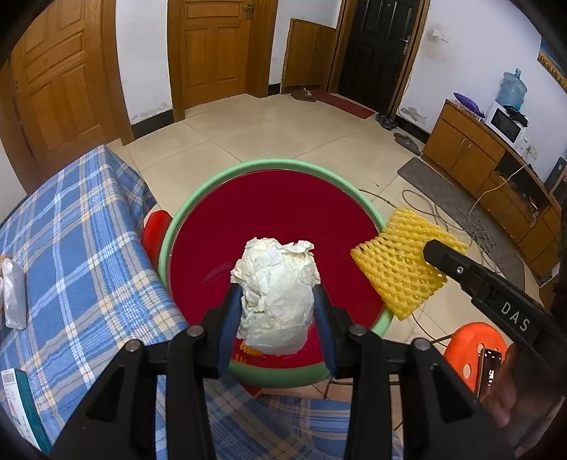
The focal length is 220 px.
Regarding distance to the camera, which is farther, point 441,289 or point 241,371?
point 441,289

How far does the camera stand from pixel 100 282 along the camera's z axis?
128 mm

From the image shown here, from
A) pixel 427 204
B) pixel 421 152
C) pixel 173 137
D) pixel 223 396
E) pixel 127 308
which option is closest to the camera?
pixel 223 396

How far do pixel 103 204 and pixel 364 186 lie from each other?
1.173 meters

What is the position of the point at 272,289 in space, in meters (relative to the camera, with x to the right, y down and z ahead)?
(-0.004, 0.027, 0.101)

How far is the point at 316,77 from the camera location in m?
2.054

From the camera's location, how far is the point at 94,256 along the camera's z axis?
0.460 feet

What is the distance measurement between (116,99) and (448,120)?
2.353 meters

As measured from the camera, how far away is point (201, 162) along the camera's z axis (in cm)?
111.3

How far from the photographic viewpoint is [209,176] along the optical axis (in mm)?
1046

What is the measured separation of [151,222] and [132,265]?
0.138m

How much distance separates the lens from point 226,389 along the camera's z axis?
102 millimetres

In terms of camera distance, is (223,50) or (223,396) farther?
(223,50)

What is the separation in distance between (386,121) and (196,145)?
1762 mm

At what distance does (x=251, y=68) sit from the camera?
166.3cm

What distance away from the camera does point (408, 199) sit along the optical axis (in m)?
1.115

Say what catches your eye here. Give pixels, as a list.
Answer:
- small yellow scrap (250, 348)
- white box (16, 392)
- clear wrapper (14, 293)
- net (400, 261)
- blue plaid-covered table (81, 255)

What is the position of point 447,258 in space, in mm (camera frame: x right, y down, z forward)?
(114, 17, 117)
